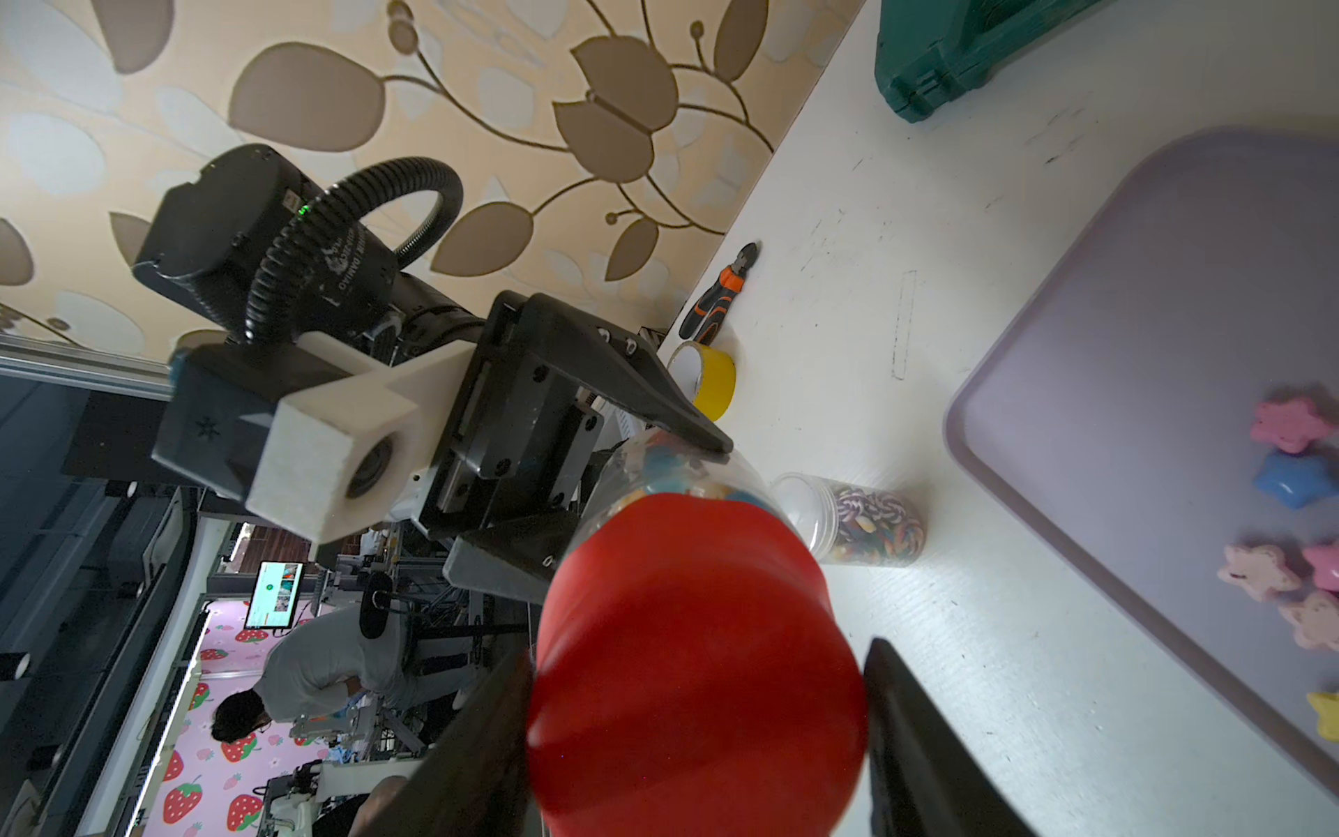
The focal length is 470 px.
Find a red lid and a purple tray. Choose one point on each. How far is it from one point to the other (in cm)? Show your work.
Red lid: pixel (699, 695), depth: about 8.0 cm
Purple tray: pixel (1178, 321), depth: about 25.4 cm
Difference across the image: about 28.2 cm
Depth difference = 25.4 - 8.0 = 17.4 cm
Total distance = sqrt(difference across the image^2 + depth difference^2) = sqrt(28.2^2 + 17.4^2) = 33.1 cm
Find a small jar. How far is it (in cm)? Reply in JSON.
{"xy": [858, 524], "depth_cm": 30.8}
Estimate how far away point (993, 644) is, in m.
0.30
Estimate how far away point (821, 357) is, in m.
0.46
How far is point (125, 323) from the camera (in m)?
0.60
